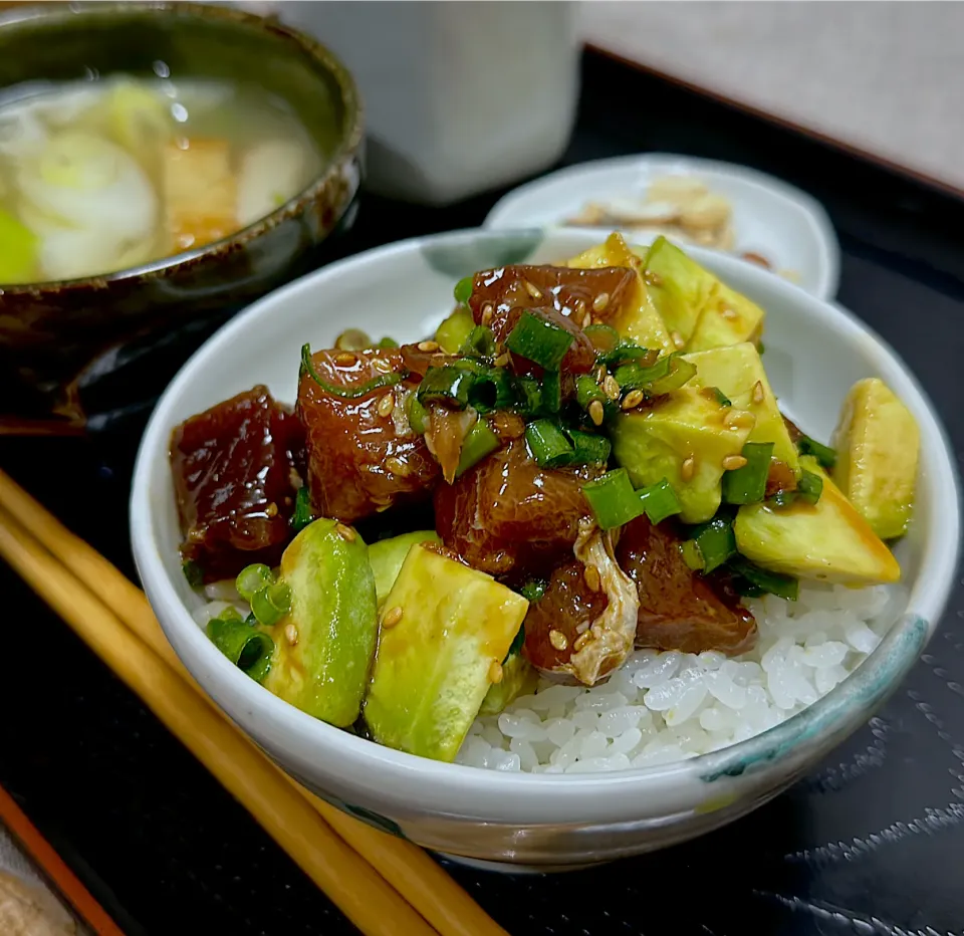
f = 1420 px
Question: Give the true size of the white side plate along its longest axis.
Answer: 9.2 cm or so.

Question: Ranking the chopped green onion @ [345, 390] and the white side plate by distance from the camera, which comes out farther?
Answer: The white side plate, I'd say.

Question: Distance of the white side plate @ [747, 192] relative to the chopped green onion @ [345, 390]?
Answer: The distance is about 20.5 cm.

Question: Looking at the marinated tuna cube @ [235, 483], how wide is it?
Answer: About 2.1 cm.

